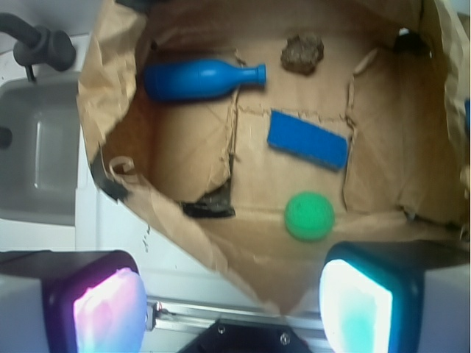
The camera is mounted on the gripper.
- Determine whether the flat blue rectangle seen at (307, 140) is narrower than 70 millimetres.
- yes
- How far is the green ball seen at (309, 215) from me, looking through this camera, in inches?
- about 7.5 inches
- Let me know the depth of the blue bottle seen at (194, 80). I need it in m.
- about 0.215 metres
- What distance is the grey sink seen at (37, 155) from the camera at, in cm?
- about 35.8 centimetres
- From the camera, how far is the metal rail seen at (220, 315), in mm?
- about 237 millimetres
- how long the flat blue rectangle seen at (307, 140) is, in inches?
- about 2.7 inches
